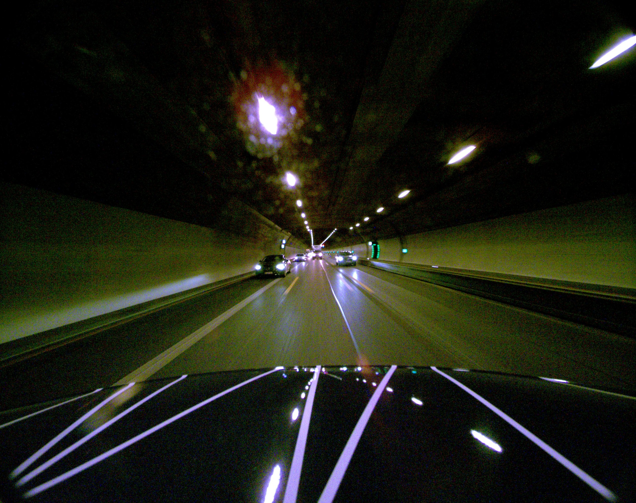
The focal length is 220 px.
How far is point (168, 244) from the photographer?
8927mm

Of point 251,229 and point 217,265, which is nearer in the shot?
point 217,265

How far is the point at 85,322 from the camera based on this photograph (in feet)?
17.6

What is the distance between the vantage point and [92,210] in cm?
578

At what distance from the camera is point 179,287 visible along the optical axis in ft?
30.3

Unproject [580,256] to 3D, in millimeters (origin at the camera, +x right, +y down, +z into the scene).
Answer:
(9744, 72, 8316)

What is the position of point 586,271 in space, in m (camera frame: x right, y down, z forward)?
(9.70, 0.62, 8.10)

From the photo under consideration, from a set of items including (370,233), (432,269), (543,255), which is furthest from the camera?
(370,233)

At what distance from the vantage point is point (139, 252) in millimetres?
7475

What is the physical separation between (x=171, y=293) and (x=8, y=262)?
447 cm

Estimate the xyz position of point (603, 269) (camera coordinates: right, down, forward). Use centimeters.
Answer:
(971, 53, 762)

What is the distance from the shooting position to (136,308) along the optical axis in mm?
6847

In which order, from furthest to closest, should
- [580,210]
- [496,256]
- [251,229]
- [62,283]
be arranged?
[251,229], [496,256], [580,210], [62,283]

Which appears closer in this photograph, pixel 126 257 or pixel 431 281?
pixel 126 257

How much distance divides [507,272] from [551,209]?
3.59 m

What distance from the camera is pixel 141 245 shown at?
7569 mm

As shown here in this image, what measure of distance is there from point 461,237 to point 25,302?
747 inches

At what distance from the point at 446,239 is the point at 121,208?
1867 cm

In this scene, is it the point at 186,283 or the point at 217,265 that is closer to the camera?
the point at 186,283

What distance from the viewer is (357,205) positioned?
678 inches

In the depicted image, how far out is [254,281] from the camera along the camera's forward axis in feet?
44.5

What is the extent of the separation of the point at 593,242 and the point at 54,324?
1585 centimetres

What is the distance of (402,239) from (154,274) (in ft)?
76.1
